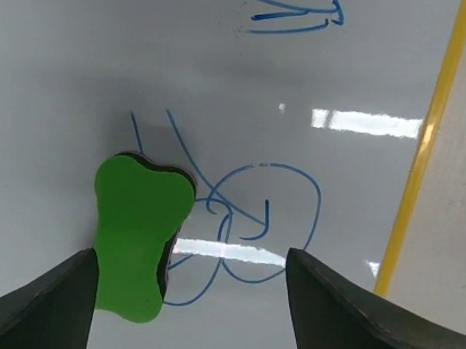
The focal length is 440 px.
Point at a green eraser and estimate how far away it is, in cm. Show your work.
Location: (145, 198)
Endpoints: (107, 310), (153, 163)
Size in pixels = sqrt((153 - 107)**2 + (310 - 163)**2) = 154 px
True size ~ 6.9 cm
Distance = focal length * true size / size in pixels = 440 * 6.9 / 154 = 19.7 cm
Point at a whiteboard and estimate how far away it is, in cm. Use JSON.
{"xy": [269, 64], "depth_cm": 17.7}
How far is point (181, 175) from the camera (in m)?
0.18
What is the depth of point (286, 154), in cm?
18.8
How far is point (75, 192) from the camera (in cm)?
20.1
